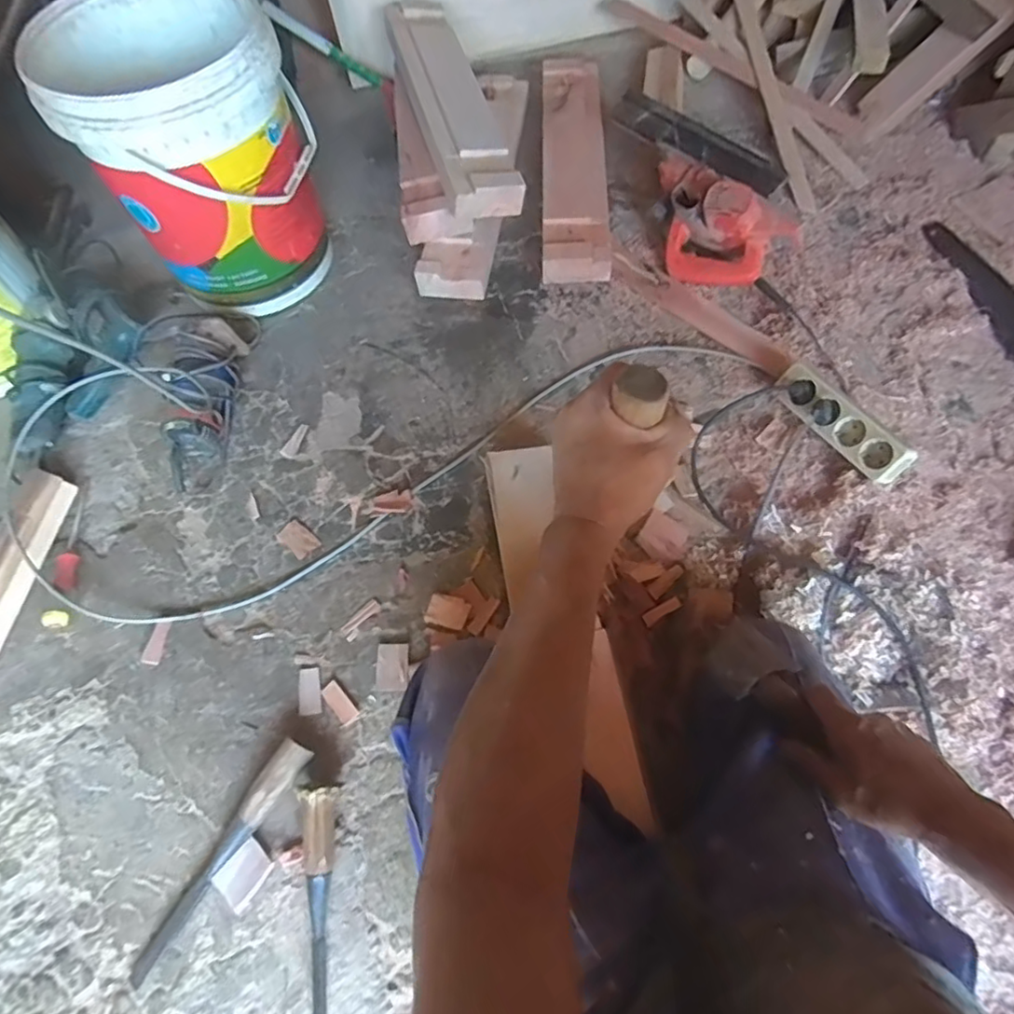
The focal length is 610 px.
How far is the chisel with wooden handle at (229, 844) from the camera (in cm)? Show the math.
Endpoints: (300, 743), (132, 983)
Physical size: about 32.4 cm
Size in pixels = sqrt((300 - 132)^2 + (983 - 743)^2) = 293 px
Distance = focal length * physical size / size in pixels = 610 * 32.4 / 293 = 67.5 cm
